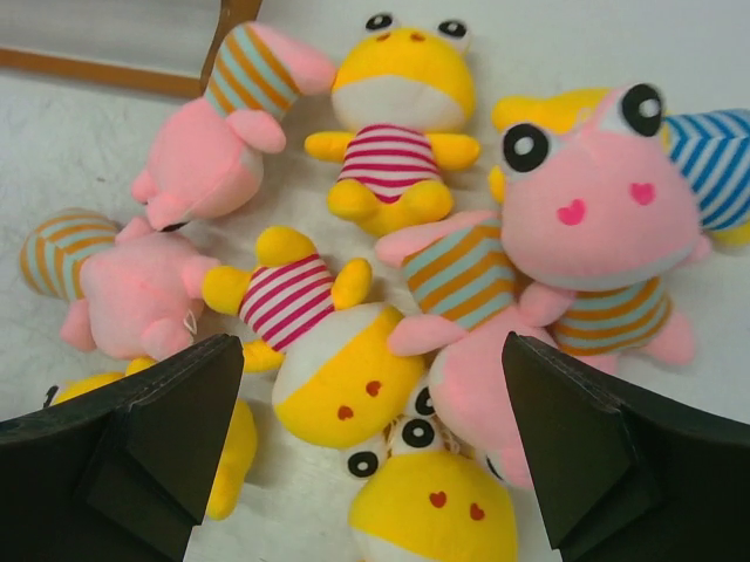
**Question:** If the heart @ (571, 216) is dragged toward the pink toy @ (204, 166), which side of the heart trails, left or right?
**Answer:** Right.

**Question:** Along the camera's left-right direction, which way would the heart have to move to get closer to the pink toy: left or right?
**Answer:** Left.

**Question:** Suppose a sound pulse were emitted from the camera. Which would it hit later, the heart or the pink toy?
**Answer:** The pink toy.

**Question:** Suppose the heart and the pink toy were shifted, keeping their distances from the camera, so it looked straight through both. Which would be in front, the pink toy or the heart?
**Answer:** The heart.

